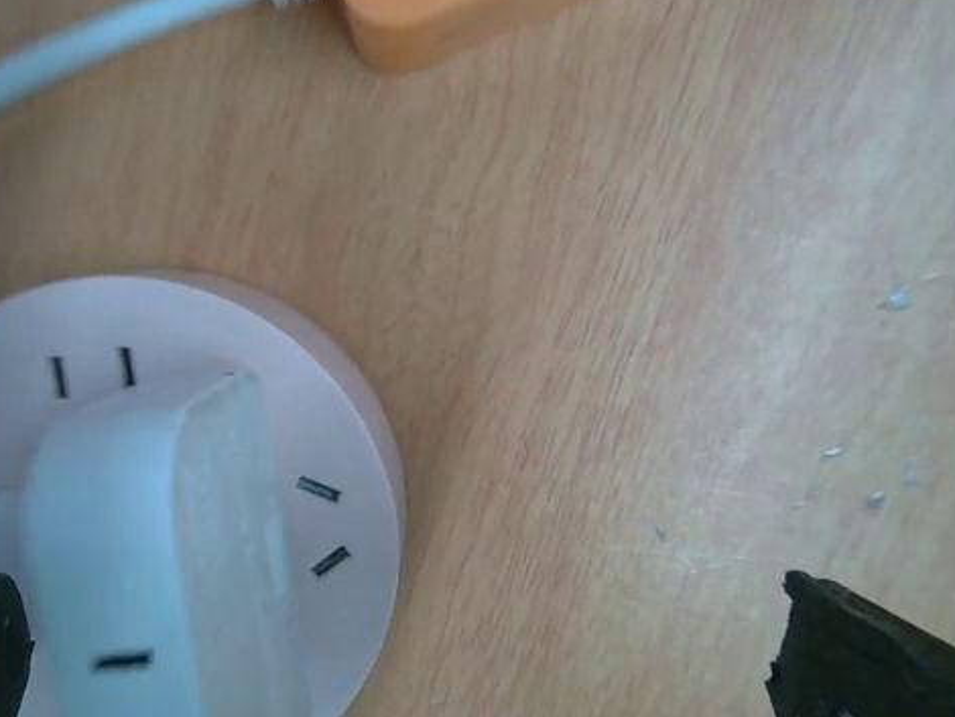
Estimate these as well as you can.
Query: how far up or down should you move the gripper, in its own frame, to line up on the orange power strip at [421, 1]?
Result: 0.065 meters up
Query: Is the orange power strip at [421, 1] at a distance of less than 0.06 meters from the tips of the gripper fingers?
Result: no
